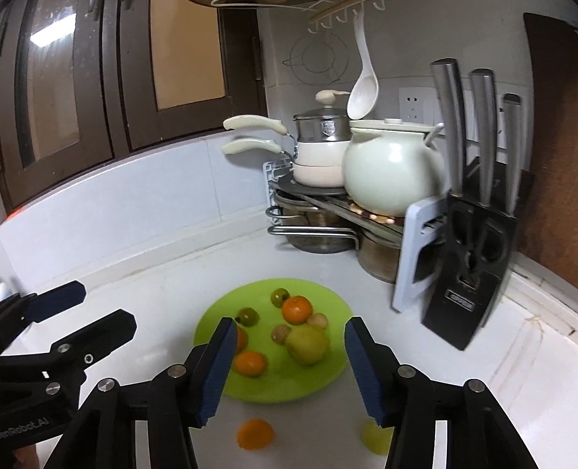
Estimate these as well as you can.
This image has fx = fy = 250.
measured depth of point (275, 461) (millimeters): 172
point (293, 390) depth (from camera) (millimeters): 235
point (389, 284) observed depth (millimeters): 404
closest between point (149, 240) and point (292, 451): point (292, 451)
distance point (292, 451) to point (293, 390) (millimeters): 70
